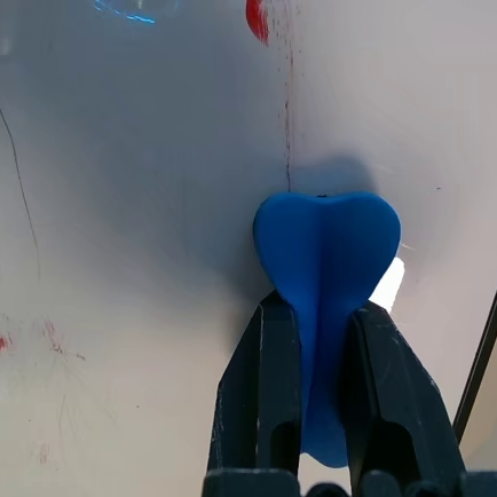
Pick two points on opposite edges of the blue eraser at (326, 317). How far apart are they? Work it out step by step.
Physical size ≈ 6.8 cm
Edges: (326, 196), (326, 464)
Size in pixels = 464 − 196 = 268 px
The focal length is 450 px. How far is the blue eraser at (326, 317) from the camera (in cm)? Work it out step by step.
Distance from the camera = focal length × physical size / size in pixels = 450 × 6.8 / 268 = 11.4 cm
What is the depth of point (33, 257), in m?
0.116
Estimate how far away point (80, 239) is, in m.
0.118
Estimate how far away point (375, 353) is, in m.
0.094
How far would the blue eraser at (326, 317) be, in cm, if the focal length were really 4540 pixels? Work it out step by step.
Distance from the camera = focal length × physical size / size in pixels = 4540 × 6.8 / 268 = 115.2 cm
